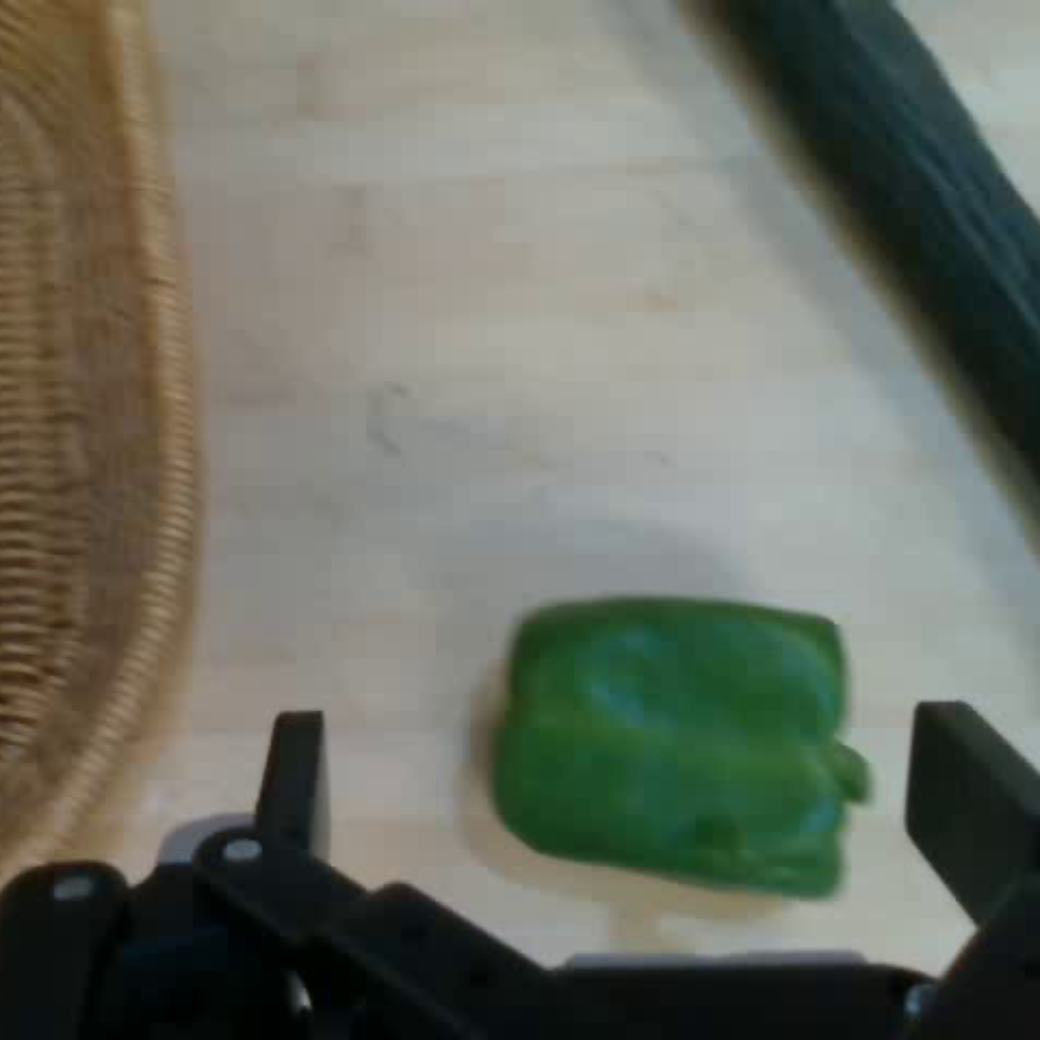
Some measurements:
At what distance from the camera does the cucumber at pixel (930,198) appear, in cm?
~35.1 cm

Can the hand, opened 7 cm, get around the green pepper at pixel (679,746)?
Nope

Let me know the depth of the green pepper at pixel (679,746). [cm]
~29.7 cm

